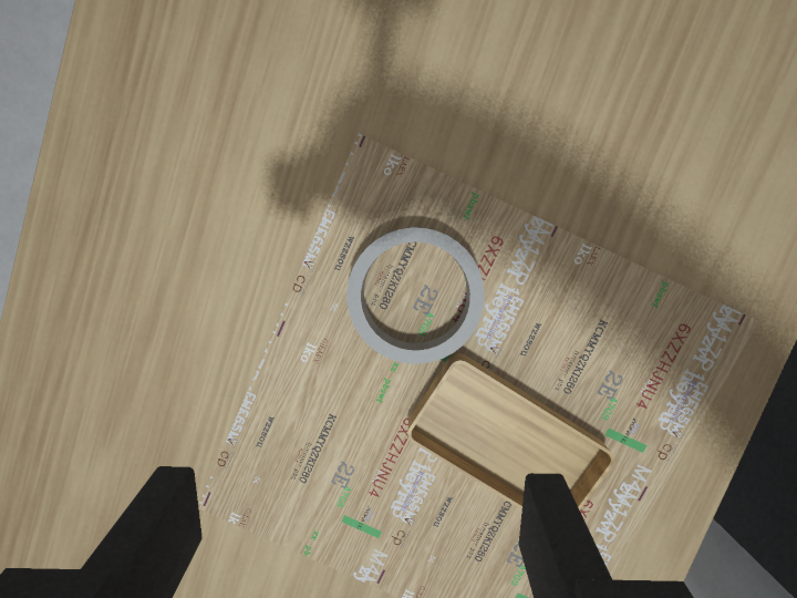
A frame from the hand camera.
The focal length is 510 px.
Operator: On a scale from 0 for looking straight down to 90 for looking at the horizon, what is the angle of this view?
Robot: 8 degrees
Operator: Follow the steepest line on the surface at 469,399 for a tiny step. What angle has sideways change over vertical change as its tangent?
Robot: 90 degrees
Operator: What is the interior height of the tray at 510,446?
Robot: 2 cm
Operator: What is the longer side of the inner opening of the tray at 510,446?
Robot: 13 cm
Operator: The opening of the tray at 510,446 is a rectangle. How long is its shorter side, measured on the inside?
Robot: 7 cm
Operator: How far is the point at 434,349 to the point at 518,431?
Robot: 10 cm
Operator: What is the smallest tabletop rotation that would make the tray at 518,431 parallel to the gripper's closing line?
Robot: 31 degrees
